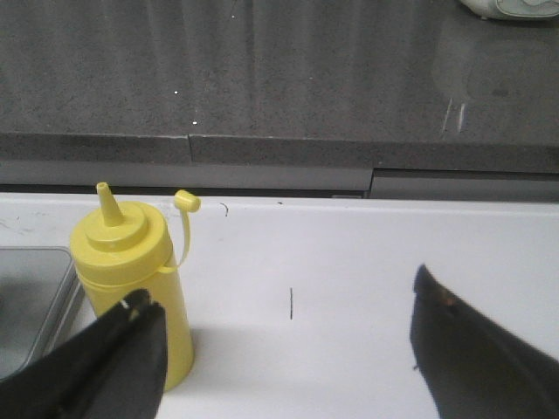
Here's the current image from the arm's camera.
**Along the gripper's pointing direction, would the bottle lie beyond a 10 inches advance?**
No.

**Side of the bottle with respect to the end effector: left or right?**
left

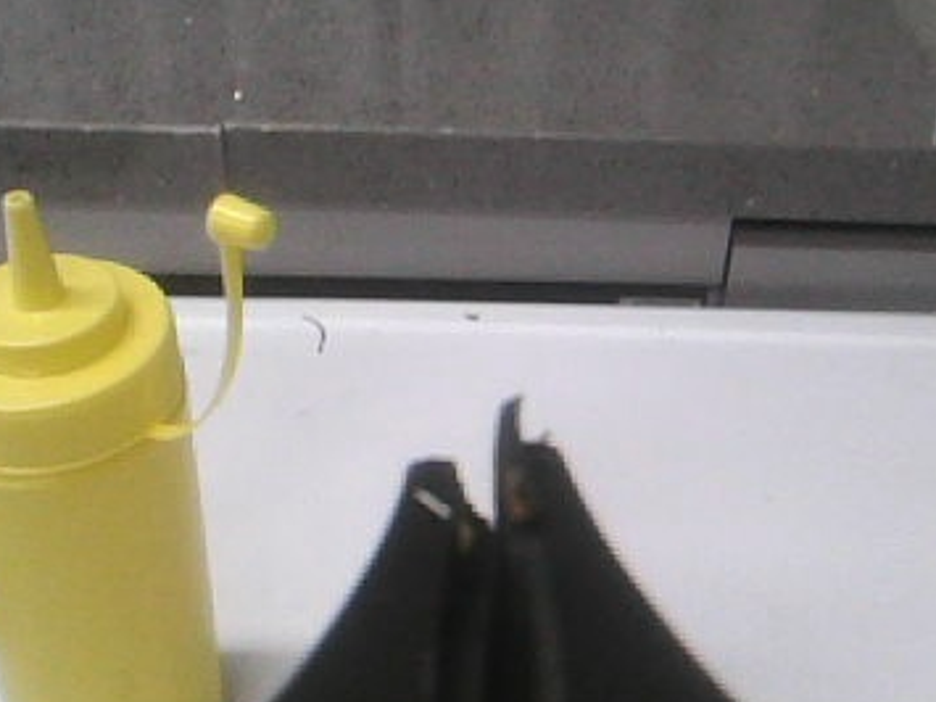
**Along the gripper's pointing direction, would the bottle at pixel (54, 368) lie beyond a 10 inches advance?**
No.

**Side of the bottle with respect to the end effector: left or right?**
left

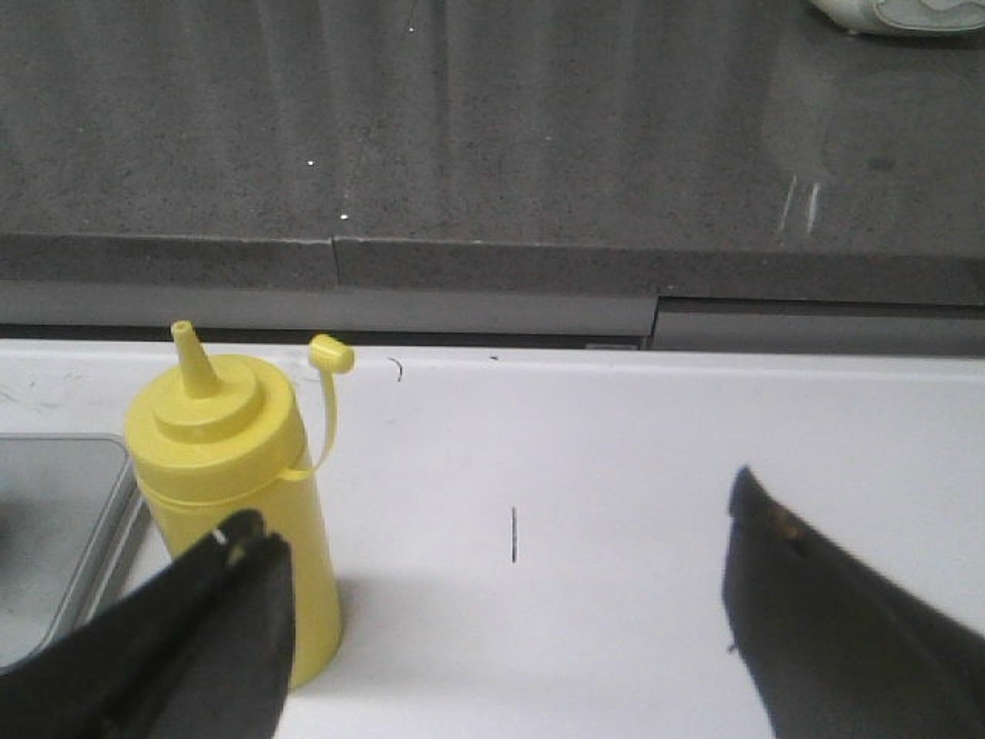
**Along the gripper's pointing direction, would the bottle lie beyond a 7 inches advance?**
No.

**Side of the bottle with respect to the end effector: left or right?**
left

